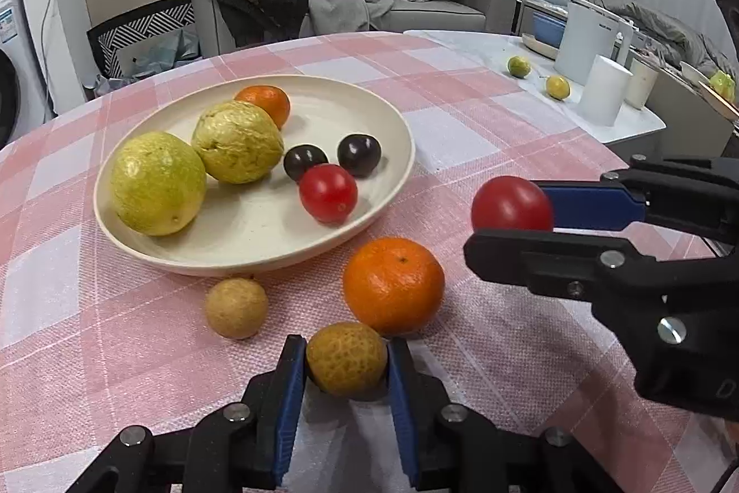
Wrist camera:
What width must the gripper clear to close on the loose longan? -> 2.6cm
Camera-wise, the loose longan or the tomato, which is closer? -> the loose longan
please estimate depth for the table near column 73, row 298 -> 14.6cm
